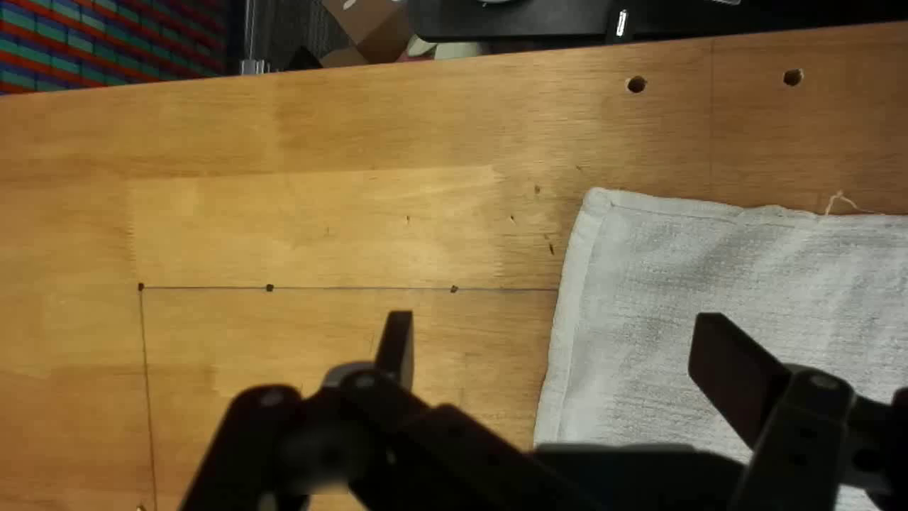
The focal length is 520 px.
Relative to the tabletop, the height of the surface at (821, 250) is 0 cm.
